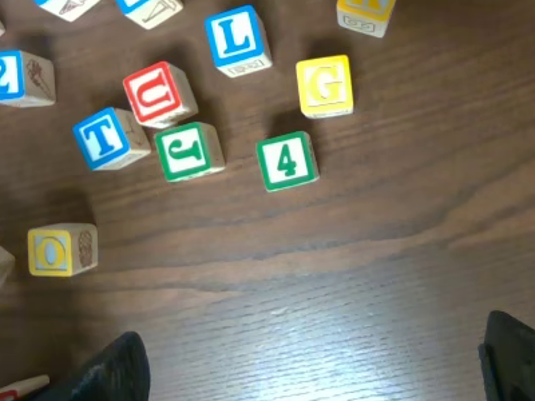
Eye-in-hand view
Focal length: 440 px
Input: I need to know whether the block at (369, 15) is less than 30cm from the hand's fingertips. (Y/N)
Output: Y
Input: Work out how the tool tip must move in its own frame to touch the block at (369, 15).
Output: right 3.7cm, then up 6.5cm, then forward 19.2cm
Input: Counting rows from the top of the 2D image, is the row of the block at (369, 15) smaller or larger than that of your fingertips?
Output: smaller
